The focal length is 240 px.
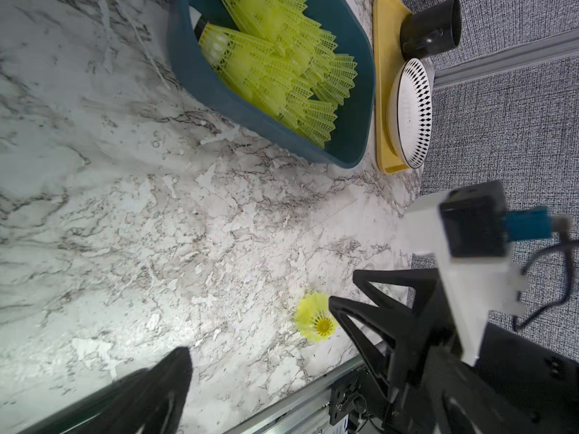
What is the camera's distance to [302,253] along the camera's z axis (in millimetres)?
346

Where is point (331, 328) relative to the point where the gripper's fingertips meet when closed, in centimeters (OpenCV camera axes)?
(6.1, 11.0, 27.7)

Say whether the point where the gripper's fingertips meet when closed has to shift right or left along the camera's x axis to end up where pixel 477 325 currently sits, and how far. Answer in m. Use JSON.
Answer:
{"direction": "right", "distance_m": 0.099}

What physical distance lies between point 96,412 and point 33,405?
0.124 feet

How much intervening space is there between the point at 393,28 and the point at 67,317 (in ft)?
2.033

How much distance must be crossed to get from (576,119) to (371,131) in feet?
1.677

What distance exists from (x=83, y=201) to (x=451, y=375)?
233mm

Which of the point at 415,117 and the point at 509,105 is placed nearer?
the point at 415,117

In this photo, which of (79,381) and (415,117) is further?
(415,117)

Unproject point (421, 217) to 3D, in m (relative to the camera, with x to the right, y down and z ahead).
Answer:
(0.070, 0.000, 0.124)

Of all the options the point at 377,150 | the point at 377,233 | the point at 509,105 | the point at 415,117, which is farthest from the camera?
the point at 509,105

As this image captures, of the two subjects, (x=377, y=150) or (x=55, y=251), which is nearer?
(x=55, y=251)

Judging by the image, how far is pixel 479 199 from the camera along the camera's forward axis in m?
0.106

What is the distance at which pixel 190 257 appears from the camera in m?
0.237

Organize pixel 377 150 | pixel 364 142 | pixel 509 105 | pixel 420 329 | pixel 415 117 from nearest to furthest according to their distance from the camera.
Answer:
pixel 420 329, pixel 364 142, pixel 377 150, pixel 415 117, pixel 509 105

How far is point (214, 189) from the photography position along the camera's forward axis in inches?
9.81

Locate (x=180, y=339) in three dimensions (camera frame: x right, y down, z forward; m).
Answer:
(-0.103, 0.110, 0.236)

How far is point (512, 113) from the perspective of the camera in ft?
1.969

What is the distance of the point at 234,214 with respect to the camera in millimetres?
266

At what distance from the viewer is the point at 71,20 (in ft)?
0.564

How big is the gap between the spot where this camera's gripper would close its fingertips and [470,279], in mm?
96

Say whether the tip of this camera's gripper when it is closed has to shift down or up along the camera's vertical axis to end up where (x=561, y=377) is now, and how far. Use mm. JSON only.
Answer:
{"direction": "down", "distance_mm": 25}

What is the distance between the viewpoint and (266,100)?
0.231 m

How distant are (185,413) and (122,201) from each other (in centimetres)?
20.2

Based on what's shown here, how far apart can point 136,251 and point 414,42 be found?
580 mm

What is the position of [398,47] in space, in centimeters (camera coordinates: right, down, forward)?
(22.5, -32.6, 49.1)

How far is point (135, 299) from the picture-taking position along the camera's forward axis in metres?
0.208
